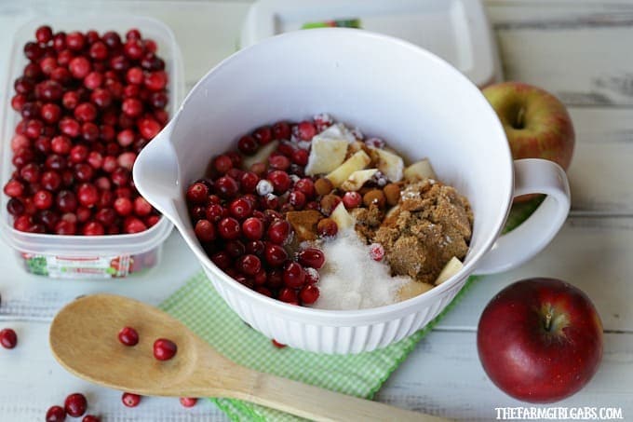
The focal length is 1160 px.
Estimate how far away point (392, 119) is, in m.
0.774
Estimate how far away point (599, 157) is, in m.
0.850
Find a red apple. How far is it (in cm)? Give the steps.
Position in the image: (540, 340)
Opposite edges: (477, 341), (601, 339)
Size in pixels = √((601 − 477)² + (341 − 339)²) = 124 px
True size ≈ 7.6 cm
Depth = focal length × true size / size in pixels = 1160 × 7.6 / 124 = 71.1 cm
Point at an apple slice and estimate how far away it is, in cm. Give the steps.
Position in the image: (348, 168)
Opposite edges: (329, 181), (367, 155)
Size in pixels = √((367 − 329)² + (181 − 155)²) = 46 px
True size ≈ 2.9 cm
Depth = focal length × true size / size in pixels = 1160 × 2.9 / 46 = 73.1 cm
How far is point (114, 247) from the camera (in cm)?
75.1
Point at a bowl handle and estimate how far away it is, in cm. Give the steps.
Position in the image: (536, 222)
Opposite edges: (498, 272), (557, 164)
Size in pixels = √((557 − 498)² + (272 − 164)²) = 123 px
True size ≈ 7.6 cm
Depth = focal length × true size / size in pixels = 1160 × 7.6 / 123 = 71.7 cm
